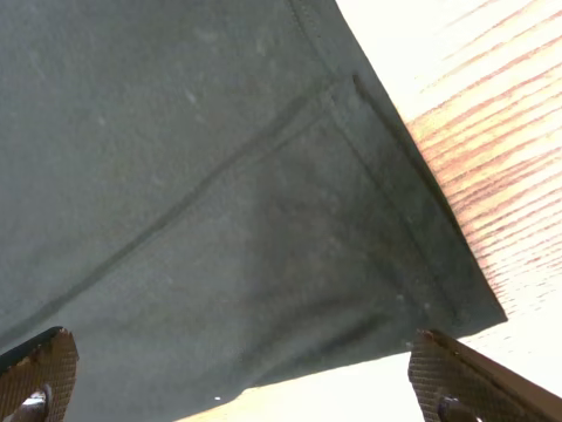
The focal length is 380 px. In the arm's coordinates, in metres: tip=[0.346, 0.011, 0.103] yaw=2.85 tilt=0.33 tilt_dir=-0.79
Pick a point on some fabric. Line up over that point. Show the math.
Fabric: at (156, 188)
Spot straight below the gripper: (306, 222)
Error right in the picture ~ -0.087 m
Error up in the picture ~ 0.012 m
Picture right, in the arm's axes = (cos(yaw), sin(yaw)) = (cos(2.85), sin(2.85)) = (-0.958, 0.287)
Picture up, in the arm's axes = (-sin(yaw), cos(yaw)) = (-0.287, -0.958)
Move = error right * picture right + error up * picture up = -0.087 * (-0.958, 0.287) + 0.012 * (-0.287, -0.958) = (0.080, -0.036) m
Goal = tip + move = (0.346, 0.011) + (0.080, -0.036) = (0.426, -0.025) m
Distance to move = sqrt(0.080**2 + (-0.036)**2) = 0.088 m
Lined up to begin with (within 0.02 m)? 0.088 >= 0.02, so no
